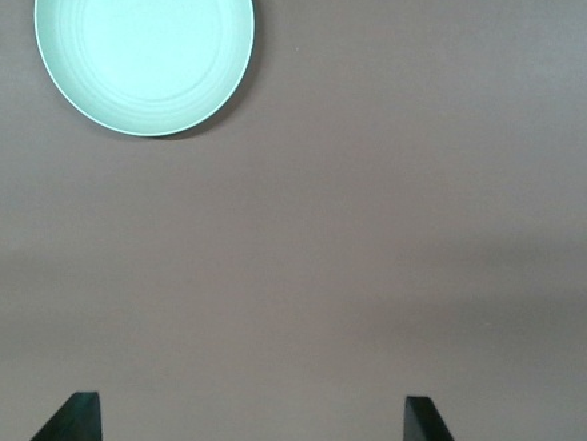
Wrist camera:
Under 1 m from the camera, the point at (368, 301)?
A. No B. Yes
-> B
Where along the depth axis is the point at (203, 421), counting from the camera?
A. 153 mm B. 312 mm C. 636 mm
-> C
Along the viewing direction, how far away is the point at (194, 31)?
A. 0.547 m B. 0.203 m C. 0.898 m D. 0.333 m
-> A
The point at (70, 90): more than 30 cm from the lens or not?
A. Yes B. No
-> A
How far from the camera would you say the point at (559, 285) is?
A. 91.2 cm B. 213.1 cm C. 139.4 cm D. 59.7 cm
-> D
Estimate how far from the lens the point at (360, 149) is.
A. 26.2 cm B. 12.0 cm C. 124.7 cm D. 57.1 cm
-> D
